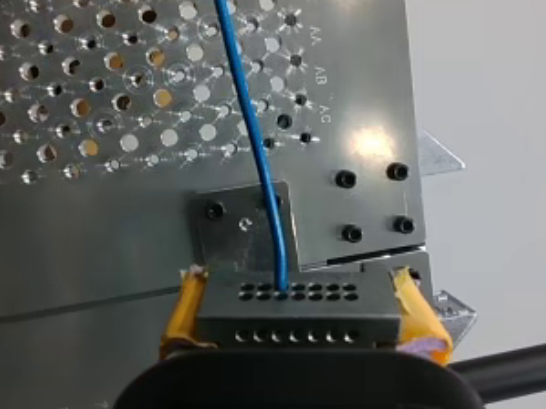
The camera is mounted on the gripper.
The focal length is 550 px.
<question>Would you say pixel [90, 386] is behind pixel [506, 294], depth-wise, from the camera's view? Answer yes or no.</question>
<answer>no</answer>
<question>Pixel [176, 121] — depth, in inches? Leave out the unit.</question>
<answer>11.1</answer>
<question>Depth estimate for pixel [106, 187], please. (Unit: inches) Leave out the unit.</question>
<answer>11.1</answer>
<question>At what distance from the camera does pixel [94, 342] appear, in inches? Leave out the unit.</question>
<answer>11.5</answer>
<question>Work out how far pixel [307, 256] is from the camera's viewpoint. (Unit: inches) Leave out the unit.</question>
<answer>11.8</answer>
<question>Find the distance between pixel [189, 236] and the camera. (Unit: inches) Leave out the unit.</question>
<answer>11.4</answer>
